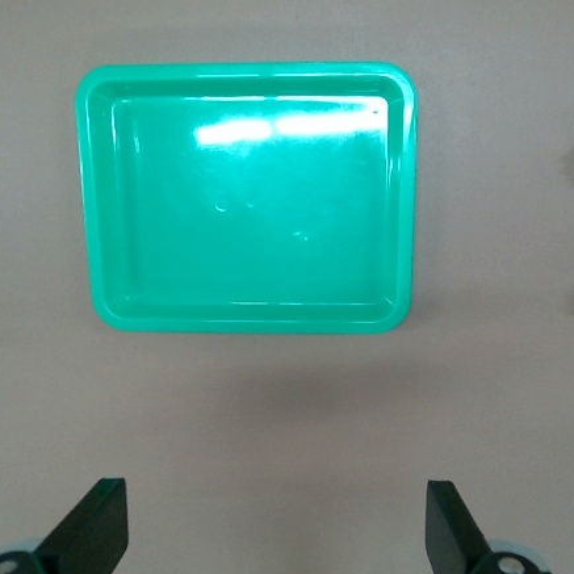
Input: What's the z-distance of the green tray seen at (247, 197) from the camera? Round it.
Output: 53 centimeters
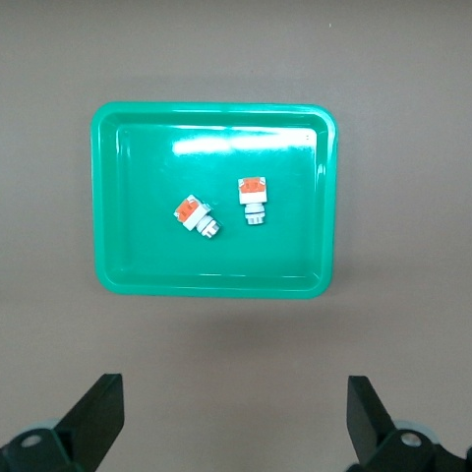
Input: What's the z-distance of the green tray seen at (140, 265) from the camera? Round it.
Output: 56 centimeters
